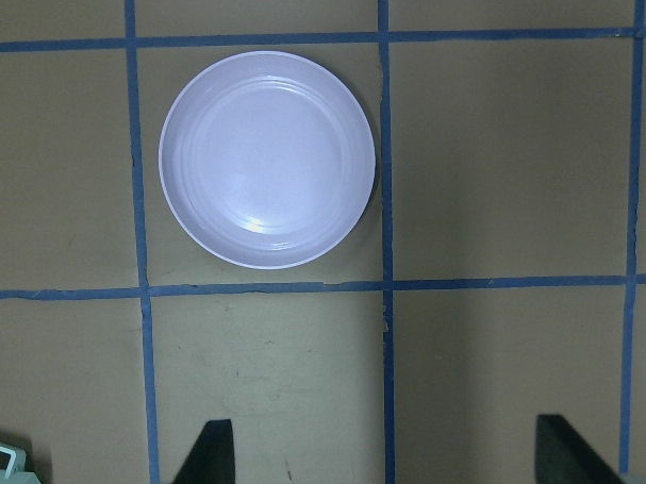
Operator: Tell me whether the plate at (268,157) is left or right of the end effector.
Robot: Left
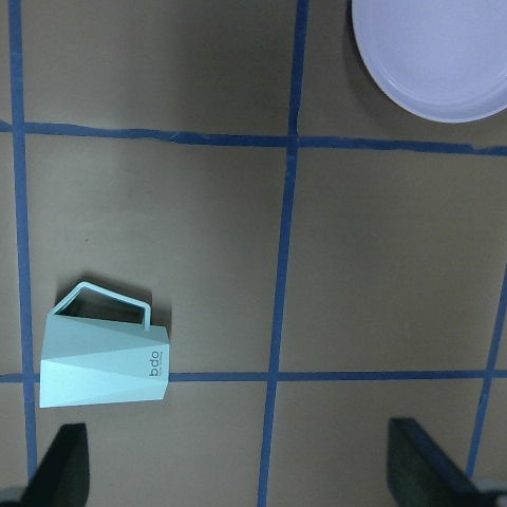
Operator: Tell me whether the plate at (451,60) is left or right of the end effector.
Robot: Right
